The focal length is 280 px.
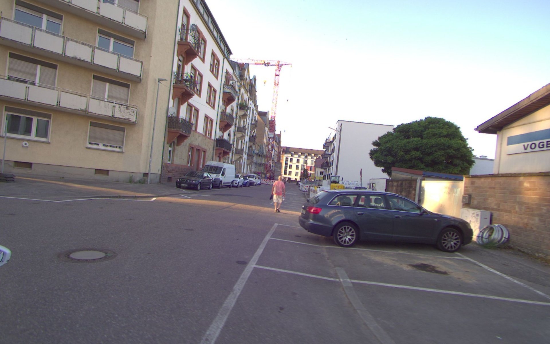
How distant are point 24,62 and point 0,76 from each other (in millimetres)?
1361

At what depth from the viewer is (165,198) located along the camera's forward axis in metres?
13.7

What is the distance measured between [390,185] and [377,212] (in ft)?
42.0

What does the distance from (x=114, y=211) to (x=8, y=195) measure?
4506 millimetres

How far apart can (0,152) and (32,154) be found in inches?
51.5

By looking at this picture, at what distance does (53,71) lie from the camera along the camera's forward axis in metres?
16.5

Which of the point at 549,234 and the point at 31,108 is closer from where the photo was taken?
the point at 549,234

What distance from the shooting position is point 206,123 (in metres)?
32.2

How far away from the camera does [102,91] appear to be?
18006mm

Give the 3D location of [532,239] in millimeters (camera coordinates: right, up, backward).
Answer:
(7056, -1580, -7789)

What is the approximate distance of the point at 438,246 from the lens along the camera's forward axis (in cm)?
813

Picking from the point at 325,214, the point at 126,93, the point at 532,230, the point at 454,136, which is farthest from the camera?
the point at 454,136

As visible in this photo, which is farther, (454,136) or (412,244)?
(454,136)

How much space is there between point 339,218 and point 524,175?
5772 mm

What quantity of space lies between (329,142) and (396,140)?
164 feet

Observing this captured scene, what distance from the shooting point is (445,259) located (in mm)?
6738

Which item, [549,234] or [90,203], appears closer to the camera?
[549,234]

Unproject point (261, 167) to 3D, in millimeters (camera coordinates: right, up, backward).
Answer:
(-3648, 2806, -69465)

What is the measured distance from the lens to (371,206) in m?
8.35

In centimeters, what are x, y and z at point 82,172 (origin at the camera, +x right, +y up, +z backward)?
(-1207, 42, -1765)

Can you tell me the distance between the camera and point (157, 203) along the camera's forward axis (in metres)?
11.4

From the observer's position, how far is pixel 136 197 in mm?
13322

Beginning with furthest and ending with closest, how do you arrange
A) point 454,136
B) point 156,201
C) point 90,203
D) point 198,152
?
point 198,152
point 454,136
point 156,201
point 90,203
